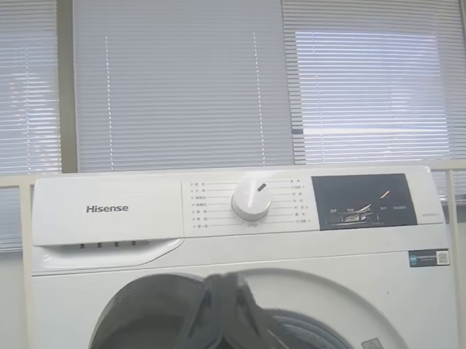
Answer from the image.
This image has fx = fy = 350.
[request] the control dial at (250,202) broader than 22 millimetres
A. No
B. Yes
[reply] B
[request] The washing machine at (328,234) is how far from the camera?
A. 768 millimetres
B. 488 millimetres
C. 1210 millimetres
[reply] B
[request] I want to know how far the control dial at (250,202) is from the camera.
A. 470 millimetres
B. 278 millimetres
[reply] A
